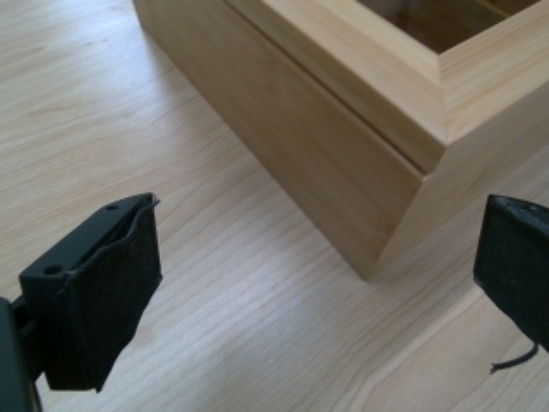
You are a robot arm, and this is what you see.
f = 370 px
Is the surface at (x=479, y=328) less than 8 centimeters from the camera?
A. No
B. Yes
A

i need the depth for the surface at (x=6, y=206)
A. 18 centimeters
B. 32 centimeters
A

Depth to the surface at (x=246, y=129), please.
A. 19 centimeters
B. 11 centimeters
A

